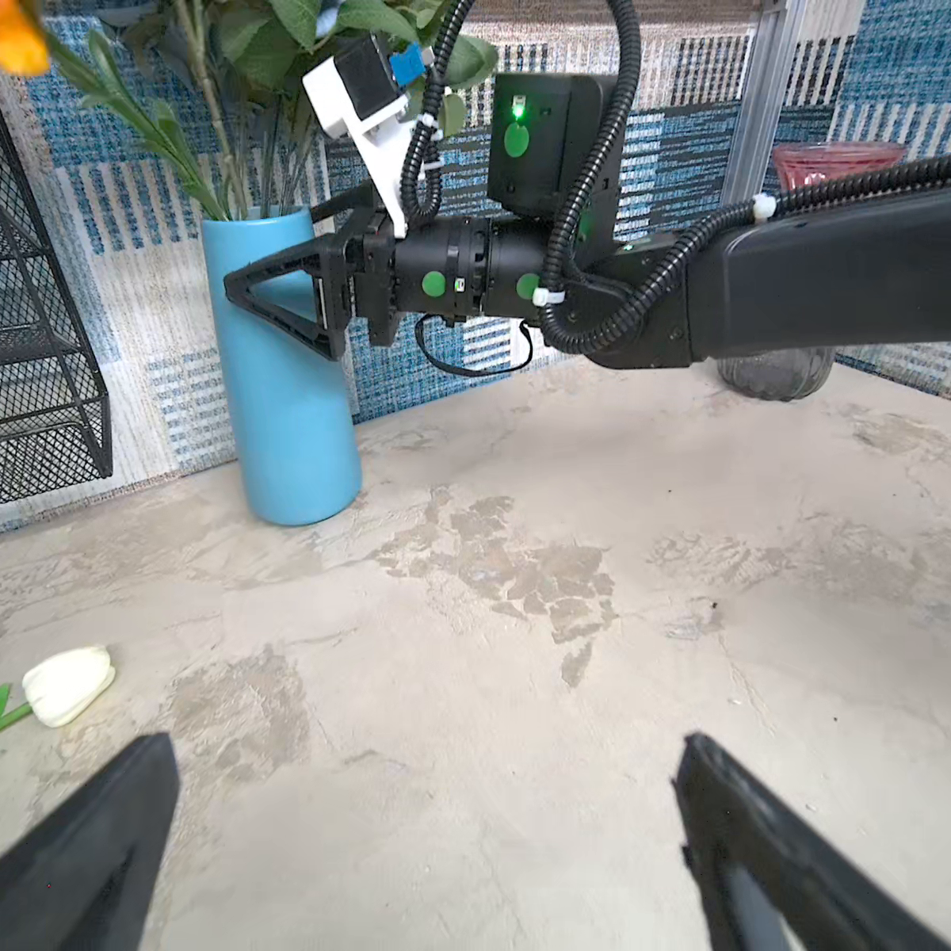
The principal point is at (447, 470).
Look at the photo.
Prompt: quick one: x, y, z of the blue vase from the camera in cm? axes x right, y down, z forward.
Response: (-9.3, -4.1, 37.9)

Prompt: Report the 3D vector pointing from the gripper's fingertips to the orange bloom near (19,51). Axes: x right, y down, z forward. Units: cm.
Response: (-16.7, -21.1, 12.9)

